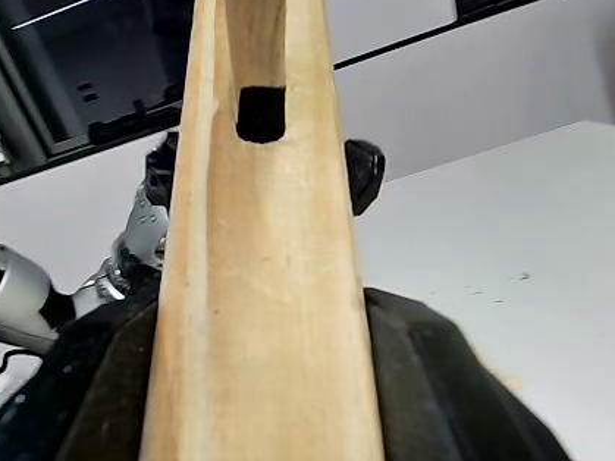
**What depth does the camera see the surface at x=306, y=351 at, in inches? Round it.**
approx. 3 inches

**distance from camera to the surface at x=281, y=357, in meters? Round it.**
approx. 0.08 meters

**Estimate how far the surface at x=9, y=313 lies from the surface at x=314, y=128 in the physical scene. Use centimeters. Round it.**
approx. 34 centimeters

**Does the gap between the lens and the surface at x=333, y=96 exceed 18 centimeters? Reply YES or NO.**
NO

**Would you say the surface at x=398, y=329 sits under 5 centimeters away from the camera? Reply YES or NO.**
NO

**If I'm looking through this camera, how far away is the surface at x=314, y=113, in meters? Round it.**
approx. 0.11 meters

